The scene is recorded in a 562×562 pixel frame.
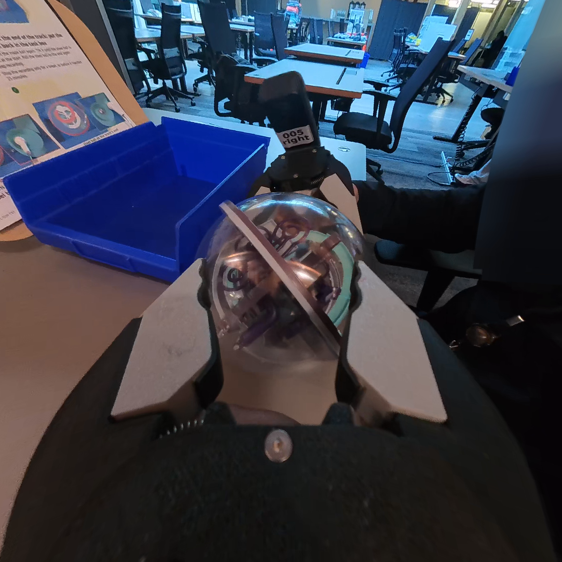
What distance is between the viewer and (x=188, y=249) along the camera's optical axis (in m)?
0.262

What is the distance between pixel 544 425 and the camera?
0.229 m

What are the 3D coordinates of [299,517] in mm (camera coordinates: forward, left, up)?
(41, -3, -41)

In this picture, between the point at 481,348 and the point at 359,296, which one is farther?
the point at 481,348

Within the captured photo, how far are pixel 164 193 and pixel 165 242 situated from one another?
0.149 metres

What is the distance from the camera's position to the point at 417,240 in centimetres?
42.7

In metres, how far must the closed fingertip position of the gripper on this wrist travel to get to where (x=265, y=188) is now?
0.170

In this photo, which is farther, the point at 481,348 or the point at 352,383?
the point at 481,348

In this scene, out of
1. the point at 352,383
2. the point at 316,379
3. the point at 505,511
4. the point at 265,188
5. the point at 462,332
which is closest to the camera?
the point at 505,511

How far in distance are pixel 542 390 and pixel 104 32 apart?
1.244 m

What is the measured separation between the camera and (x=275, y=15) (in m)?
2.456

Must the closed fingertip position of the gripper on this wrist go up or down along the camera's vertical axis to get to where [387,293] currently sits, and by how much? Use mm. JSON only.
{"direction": "down", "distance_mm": 20}

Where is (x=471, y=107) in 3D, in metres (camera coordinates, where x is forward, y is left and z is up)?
(2.736, -2.206, 2.012)

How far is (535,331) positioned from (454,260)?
26.2cm

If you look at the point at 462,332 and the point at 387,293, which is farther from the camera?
the point at 462,332

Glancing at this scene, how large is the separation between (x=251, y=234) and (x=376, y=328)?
0.247 feet

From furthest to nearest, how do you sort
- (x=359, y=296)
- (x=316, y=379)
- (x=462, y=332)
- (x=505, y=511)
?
(x=462, y=332) → (x=316, y=379) → (x=359, y=296) → (x=505, y=511)

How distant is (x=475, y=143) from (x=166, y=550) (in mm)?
4130

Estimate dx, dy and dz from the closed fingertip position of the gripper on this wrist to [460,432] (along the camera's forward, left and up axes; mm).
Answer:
(-97, -42, -51)

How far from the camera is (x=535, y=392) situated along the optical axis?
0.241 metres

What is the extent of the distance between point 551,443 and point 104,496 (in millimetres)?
358

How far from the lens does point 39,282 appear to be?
292mm

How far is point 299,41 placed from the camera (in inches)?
193.22

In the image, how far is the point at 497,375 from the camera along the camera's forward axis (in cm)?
27.1

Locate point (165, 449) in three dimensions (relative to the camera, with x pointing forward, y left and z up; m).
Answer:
(0.049, 0.024, -0.035)

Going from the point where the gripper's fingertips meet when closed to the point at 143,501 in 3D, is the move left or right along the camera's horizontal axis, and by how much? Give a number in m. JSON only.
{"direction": "left", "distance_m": 0.025}

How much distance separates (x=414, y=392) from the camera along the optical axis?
0.209 feet
